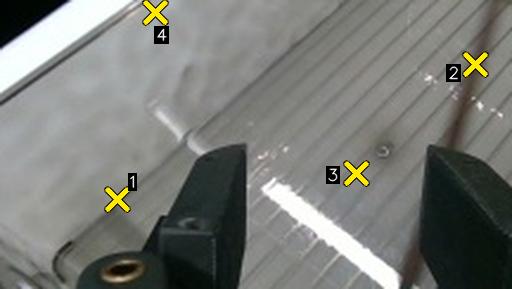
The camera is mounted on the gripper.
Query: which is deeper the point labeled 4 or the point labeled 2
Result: the point labeled 2
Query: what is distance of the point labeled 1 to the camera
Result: about 8.9in
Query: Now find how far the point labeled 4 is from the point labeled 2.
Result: about 5.7in
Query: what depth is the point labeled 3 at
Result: about 8.3in
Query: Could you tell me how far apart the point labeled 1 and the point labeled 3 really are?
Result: about 4.1in
